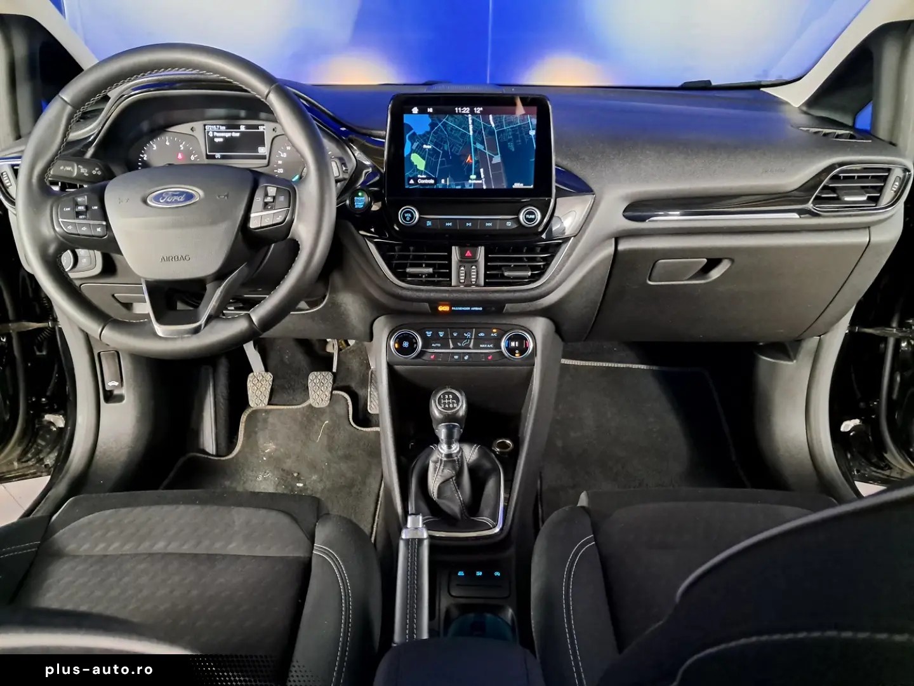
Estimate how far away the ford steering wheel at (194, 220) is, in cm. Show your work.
Edge pixels: (15, 200), (335, 200)
Actual size ~ 38.5 cm
Apparent size = 335 - 15 = 320 px
Focal length ~ 710 px
Distance from the camera = focal length * actual size / apparent size = 710 * 38.5 / 320 = 85.4 cm
